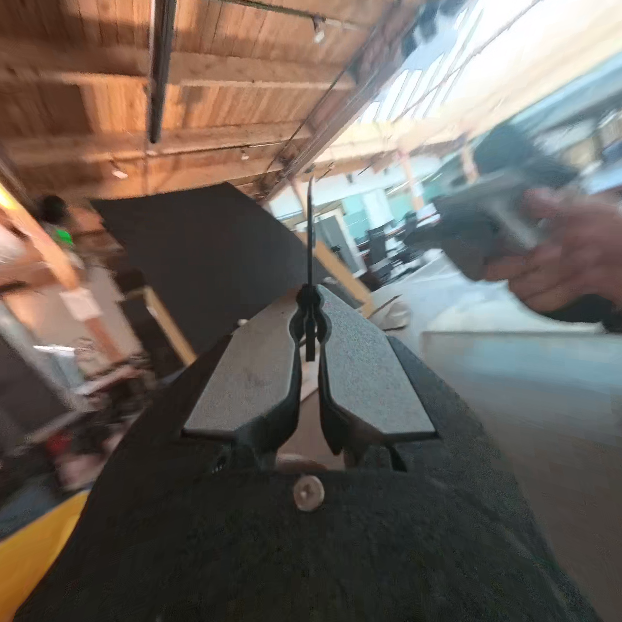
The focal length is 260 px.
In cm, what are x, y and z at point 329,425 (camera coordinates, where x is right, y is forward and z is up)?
(0.5, 7.4, -3.2)

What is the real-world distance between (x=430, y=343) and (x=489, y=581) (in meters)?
0.434

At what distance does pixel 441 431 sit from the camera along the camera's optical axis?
65 mm

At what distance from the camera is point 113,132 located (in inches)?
132.98

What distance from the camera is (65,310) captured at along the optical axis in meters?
4.580

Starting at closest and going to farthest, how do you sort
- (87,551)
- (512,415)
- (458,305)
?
(87,551) → (512,415) → (458,305)

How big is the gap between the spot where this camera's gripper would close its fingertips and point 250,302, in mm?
277

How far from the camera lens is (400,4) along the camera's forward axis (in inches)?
126.13

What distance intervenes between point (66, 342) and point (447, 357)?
5405 millimetres

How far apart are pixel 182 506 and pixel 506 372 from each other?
360 mm

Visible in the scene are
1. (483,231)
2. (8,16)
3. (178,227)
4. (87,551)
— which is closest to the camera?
(87,551)

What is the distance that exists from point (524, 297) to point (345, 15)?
465.1 centimetres

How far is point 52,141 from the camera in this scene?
305.0 cm

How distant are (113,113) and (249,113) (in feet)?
6.343

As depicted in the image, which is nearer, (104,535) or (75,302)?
(104,535)

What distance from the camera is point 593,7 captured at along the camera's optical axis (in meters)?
3.802

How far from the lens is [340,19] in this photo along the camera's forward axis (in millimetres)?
3211

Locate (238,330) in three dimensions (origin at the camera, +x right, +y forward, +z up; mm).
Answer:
(-27, 99, -7)

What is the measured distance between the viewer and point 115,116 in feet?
10.394

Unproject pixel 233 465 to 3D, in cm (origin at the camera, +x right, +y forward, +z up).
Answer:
(-1.7, 5.8, -3.4)

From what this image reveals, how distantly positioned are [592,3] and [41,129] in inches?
297.49

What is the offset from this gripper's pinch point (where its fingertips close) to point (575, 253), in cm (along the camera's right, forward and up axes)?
(19.5, 3.9, 2.8)

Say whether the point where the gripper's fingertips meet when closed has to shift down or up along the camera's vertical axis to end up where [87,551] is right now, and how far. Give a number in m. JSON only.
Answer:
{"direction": "down", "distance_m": 0.057}

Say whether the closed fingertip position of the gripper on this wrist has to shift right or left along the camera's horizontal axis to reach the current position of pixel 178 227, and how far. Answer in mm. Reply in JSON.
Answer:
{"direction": "left", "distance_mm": 243}

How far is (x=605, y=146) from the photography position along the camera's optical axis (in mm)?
1917

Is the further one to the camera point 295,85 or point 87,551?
point 295,85

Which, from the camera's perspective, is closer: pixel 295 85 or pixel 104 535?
pixel 104 535
